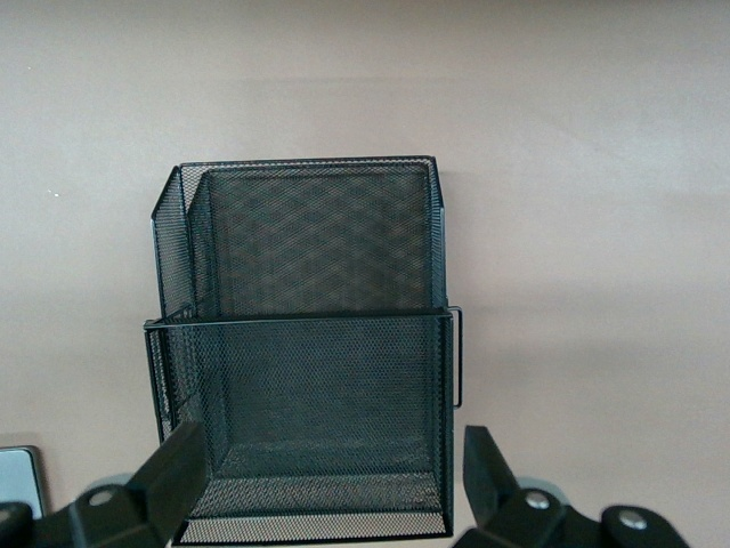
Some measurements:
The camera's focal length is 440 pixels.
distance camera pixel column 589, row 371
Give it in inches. Roughly 20.4 in.
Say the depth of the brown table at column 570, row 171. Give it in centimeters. Roughly 48.5 cm.
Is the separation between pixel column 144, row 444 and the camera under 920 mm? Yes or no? Yes.
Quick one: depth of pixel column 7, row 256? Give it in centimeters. Roughly 49.4 cm.
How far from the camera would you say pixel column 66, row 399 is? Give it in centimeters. Roughly 51.9 cm.
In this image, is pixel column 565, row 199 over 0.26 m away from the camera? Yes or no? Yes.
